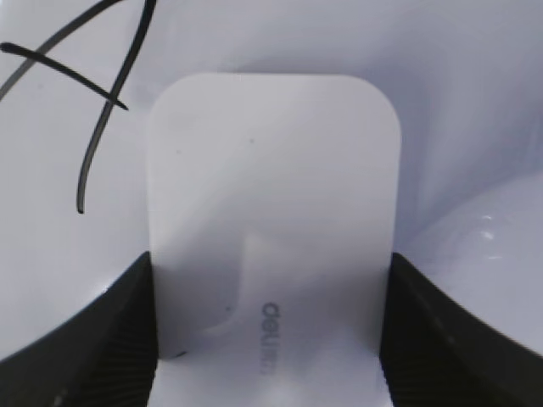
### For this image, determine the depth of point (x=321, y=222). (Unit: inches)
3.9 in

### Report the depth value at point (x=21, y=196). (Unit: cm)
13.1 cm

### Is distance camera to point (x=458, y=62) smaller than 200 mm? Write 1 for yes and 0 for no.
1

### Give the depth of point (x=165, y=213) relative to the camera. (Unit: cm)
10.0 cm

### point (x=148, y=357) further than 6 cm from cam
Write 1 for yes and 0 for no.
1

